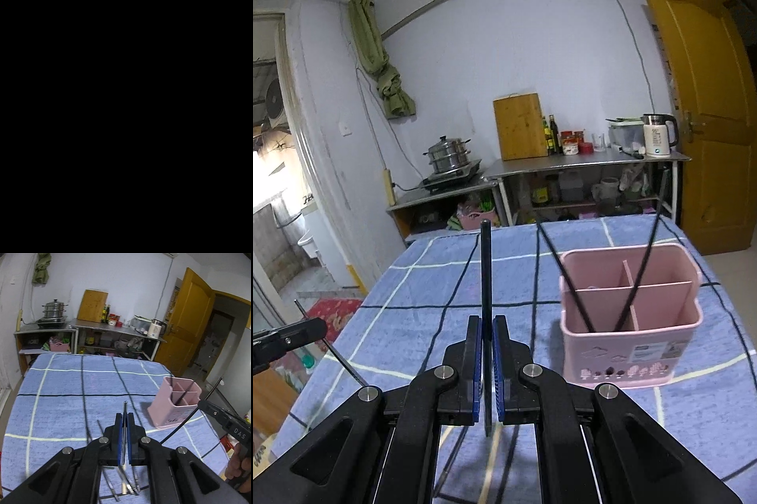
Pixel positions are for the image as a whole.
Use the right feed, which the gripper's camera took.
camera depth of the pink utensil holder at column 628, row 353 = 0.20 m.
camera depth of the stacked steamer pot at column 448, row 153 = 1.35 m.
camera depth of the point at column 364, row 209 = 1.23 m.
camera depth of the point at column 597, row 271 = 0.27 m.
